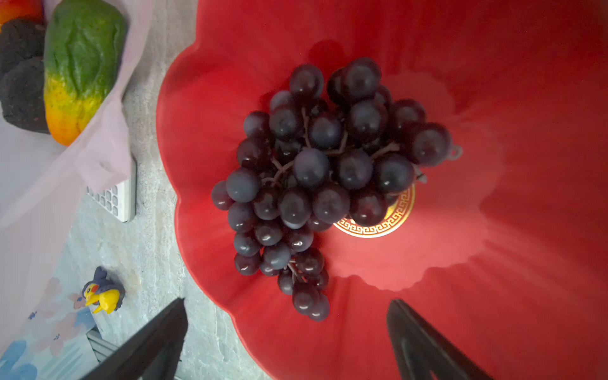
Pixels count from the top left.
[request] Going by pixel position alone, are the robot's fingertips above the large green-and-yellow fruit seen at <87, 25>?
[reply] no
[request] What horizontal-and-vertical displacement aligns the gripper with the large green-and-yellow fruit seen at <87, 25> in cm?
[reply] left 15.0, then up 12.0
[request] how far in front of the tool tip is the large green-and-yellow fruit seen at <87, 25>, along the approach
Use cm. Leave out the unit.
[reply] 13.9
